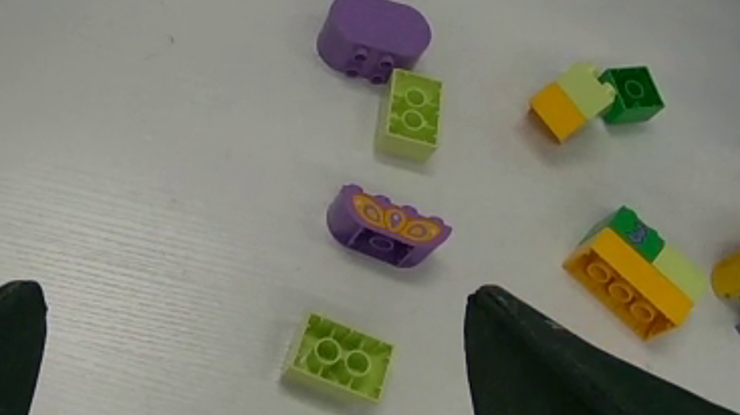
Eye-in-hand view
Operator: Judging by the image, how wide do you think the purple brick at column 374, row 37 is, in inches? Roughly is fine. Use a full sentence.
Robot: The purple brick at column 374, row 37 has a width of 2 inches.
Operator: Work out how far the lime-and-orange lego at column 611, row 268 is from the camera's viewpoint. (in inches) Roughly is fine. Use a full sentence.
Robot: Measured from the camera, the lime-and-orange lego at column 611, row 268 is 17 inches away.
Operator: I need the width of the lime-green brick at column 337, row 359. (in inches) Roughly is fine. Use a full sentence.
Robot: To grasp the lime-green brick at column 337, row 359, the gripper must open about 2 inches.
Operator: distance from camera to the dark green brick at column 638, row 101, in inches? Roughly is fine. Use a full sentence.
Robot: The depth of the dark green brick at column 638, row 101 is 20 inches.
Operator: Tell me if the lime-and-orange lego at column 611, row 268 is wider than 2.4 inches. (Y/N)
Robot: N
